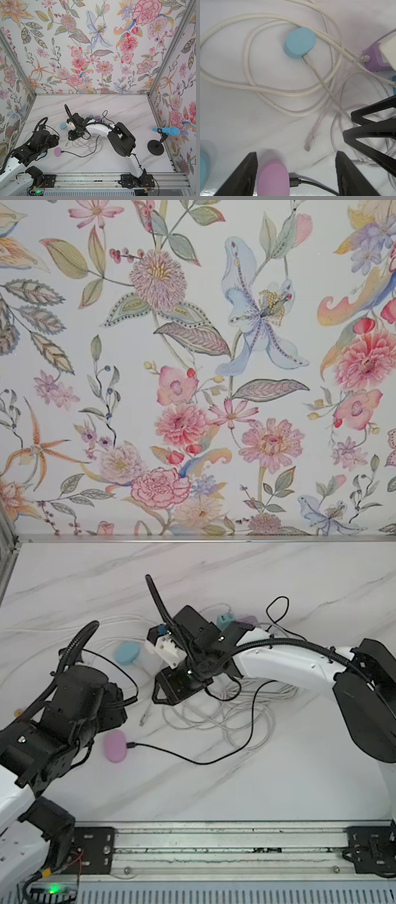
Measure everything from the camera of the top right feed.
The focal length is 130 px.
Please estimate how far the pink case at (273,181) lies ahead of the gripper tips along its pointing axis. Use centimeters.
3.7

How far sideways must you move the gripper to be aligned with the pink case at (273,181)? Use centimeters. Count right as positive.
-3.0

